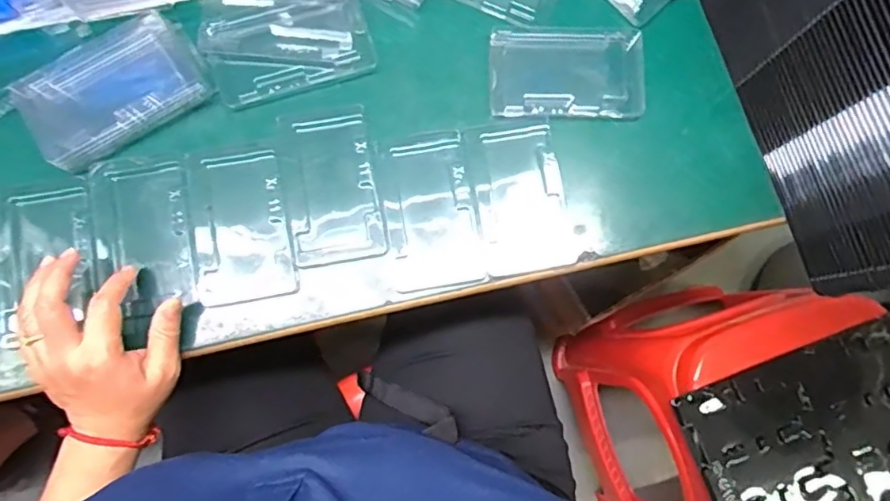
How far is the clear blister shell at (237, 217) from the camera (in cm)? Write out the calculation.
Opposite edges: (230, 150), (252, 301)
Actual size ≈ 12.2 cm
Size in the image = √((252 - 230)² + (301 - 150)²) = 153 px
Focal length ≈ 590 px
Depth = focal length · actual size / size in the image = 590 · 12.2 / 153 = 47.0 cm
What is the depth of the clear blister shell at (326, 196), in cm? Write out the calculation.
Opposite edges: (322, 109), (343, 262)
Actual size ≈ 12.7 cm
Size in the image = √((343 - 322)² + (262 - 109)²) = 154 px
Depth = focal length · actual size / size in the image = 590 · 12.7 / 154 = 48.7 cm
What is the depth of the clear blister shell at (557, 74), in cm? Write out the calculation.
Opposite edges: (489, 72), (644, 74)
Actual size ≈ 13.2 cm
Size in the image = √((644 - 489)² + (74 - 72)²) = 155 px
Depth = focal length · actual size / size in the image = 590 · 13.2 / 155 = 50.2 cm
